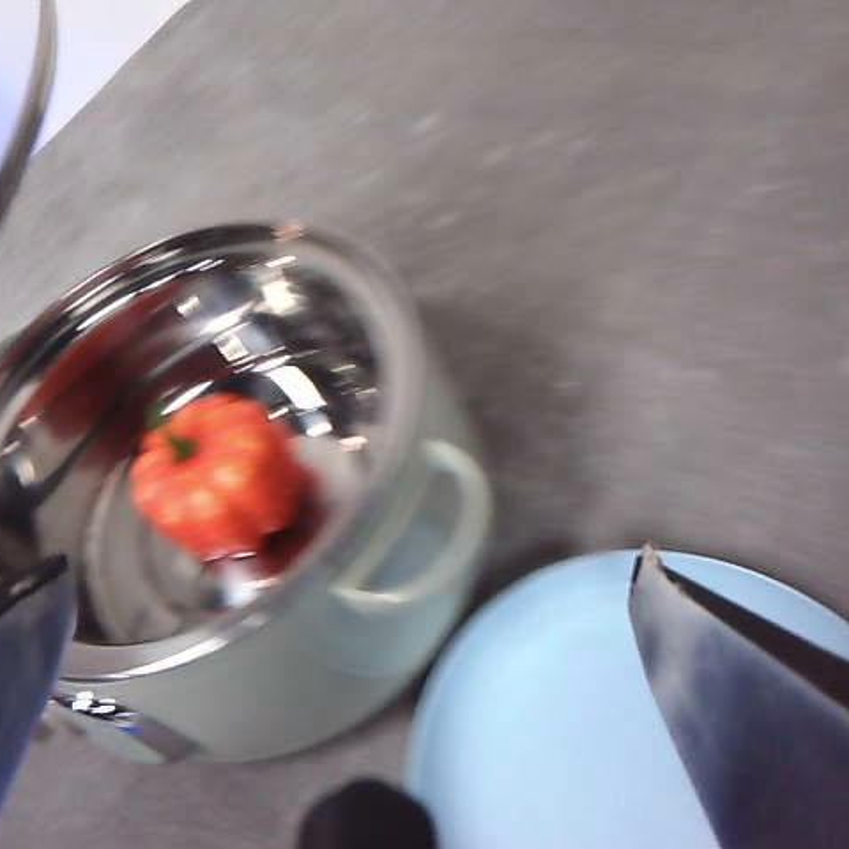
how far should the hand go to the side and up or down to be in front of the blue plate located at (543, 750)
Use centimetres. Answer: 8.2 cm right; 18.5 cm down.
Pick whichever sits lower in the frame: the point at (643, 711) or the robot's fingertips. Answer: The point at (643, 711).
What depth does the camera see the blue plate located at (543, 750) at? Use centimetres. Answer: 34.6 cm.
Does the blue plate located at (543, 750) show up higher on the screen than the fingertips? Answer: No.
